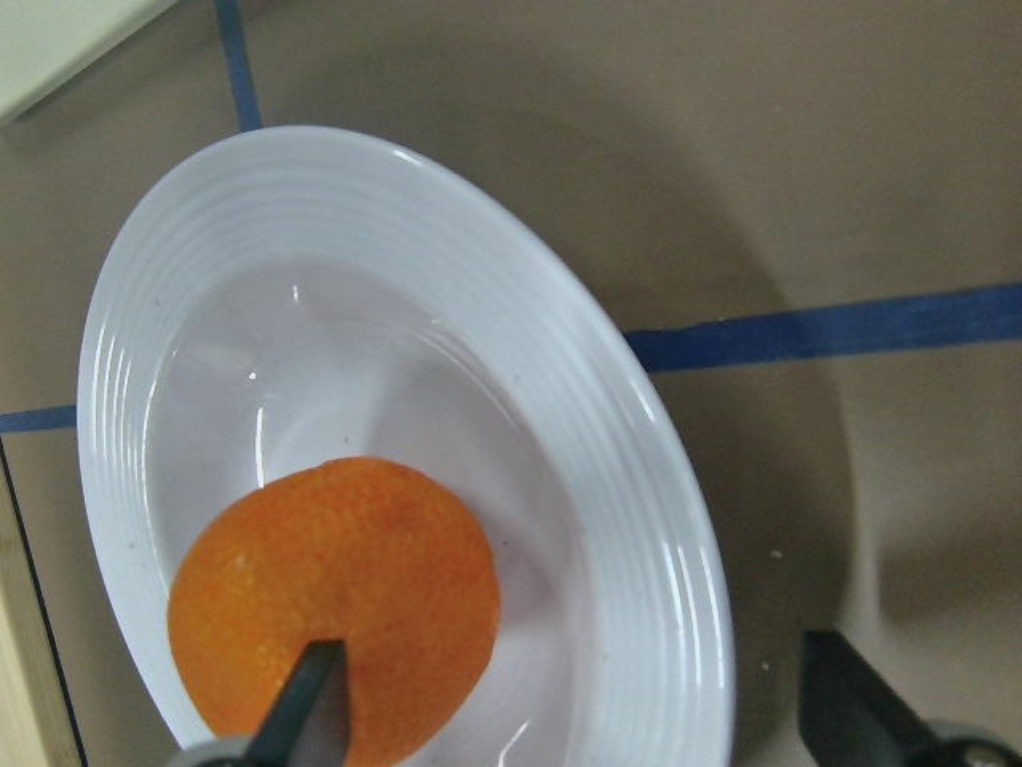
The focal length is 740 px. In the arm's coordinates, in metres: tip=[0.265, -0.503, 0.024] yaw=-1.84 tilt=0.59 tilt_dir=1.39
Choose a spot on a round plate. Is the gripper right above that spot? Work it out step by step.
Round plate: pixel (639, 481)
Where the gripper would land: (577, 643)
Offset right in the picture: about 0.019 m
Offset up in the picture: about 0.043 m
Picture right, in the arm's axes = (cos(yaw), sin(yaw)) = (cos(-1.84), sin(-1.84)) = (-0.266, -0.964)
Picture up, in the arm's axes = (-sin(yaw), cos(yaw)) = (0.964, -0.266)
Move = offset right * picture right + offset up * picture up = 0.019 * (-0.266, -0.964) + 0.043 * (0.964, -0.266) = (0.036, -0.030) m
New position = tip + move = (0.265, -0.503) + (0.036, -0.030) = (0.301, -0.533) m
Distance to move = sqrt(0.036^2 + (-0.030)^2) = 0.047 m
Lined up (within 0.02 m)? 0.047 >= 0.02, so no
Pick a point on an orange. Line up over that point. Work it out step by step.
Orange: pixel (332, 600)
Where the gripper would land: (577, 643)
Offset right in the picture: about -0.033 m
Offset up in the picture: about 0.018 m
Picture right, in the arm's axes = (cos(yaw), sin(yaw)) = (cos(-1.84), sin(-1.84)) = (-0.266, -0.964)
Picture up, in the arm's axes = (-sin(yaw), cos(yaw)) = (0.964, -0.266)
Move = offset right * picture right + offset up * picture up = -0.033 * (-0.266, -0.964) + 0.018 * (0.964, -0.266) = (0.026, 0.027) m
New position = tip + move = (0.265, -0.503) + (0.026, 0.027) = (0.291, -0.476) m
Distance to move = sqrt(0.026^2 + 0.027^2) = 0.037 m
Lined up before moving (within 0.02 m)? 0.037 >= 0.02, so no
